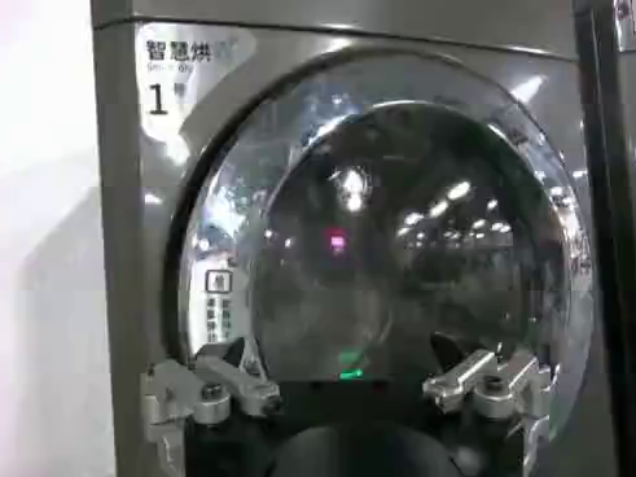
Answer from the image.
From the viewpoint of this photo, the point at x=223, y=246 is 43 cm away.
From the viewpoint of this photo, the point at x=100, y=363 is 114 cm away.
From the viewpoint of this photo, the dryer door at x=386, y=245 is 57 cm away.
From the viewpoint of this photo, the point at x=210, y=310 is 42 cm away.
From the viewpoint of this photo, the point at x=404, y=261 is 57 cm away.
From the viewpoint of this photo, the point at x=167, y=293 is 43 cm away.
